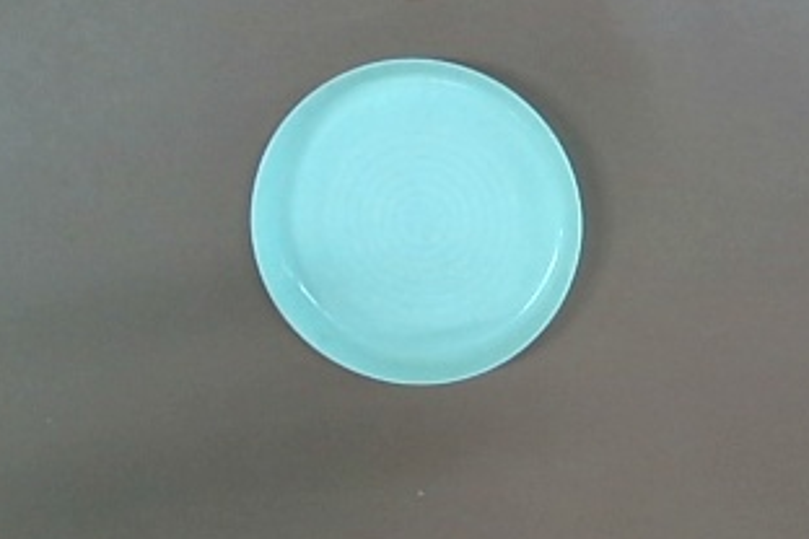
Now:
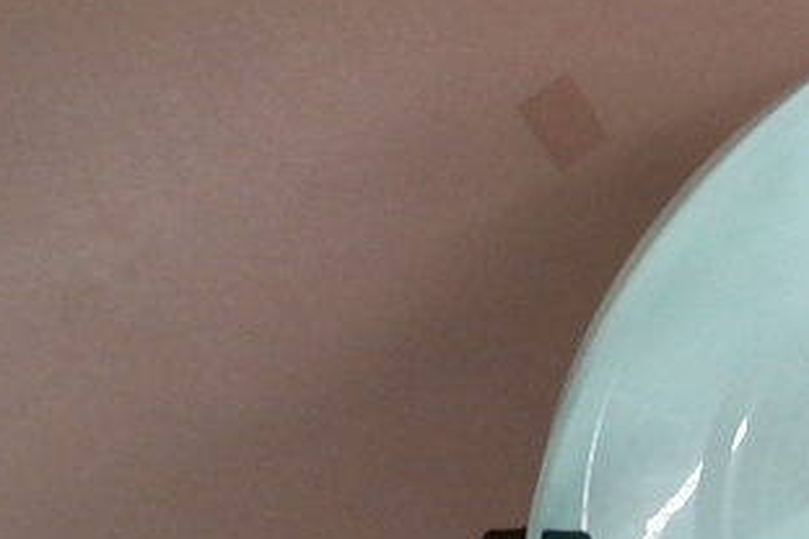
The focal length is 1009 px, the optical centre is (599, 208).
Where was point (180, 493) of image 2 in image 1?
[43, 168]
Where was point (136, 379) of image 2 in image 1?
[40, 70]
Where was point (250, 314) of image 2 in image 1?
[151, 43]
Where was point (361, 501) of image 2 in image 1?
[190, 205]
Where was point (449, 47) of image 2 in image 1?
out of view
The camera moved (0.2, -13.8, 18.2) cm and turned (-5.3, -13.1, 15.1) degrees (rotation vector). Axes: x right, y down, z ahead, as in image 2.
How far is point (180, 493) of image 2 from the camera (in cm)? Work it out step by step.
Match in image 1: (43, 168)
Lens distortion: small
With the camera's turn undone = (43, 168) rotated by (5.3, 13.1, -15.1) degrees = (308, 188)
Shift in y = 188 - 493 = -305 px
Pixels from centre = 188 - 208 = -20 px
Depth = (focal length × move down - pixels from centre × move ahead) / shift = (1009 × (-13.8) - (-20) × 18.2) / (-305) = (-13924.2 - (-364)) / (-305) = -13560.2 / (-305) = 44.5 cm
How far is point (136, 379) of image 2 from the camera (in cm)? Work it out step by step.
Match in image 1: (40, 70)
Lens distortion: small
With the camera's turn undone = (40, 70) rotated by (5.3, 13.1, -15.1) degrees = (280, 102)
Shift in y = 102 - 379 = -277 px
Pixels from centre = 102 - 208 = -106 px
Depth = (focal length × move down - pixels from centre × move ahead) / shift = (1009 × (-13.8) - (-106) × 18.2) / (-277) = (-13924.2 - (-1929.2)) / (-277) = -11995 / (-277) = 43.3 cm
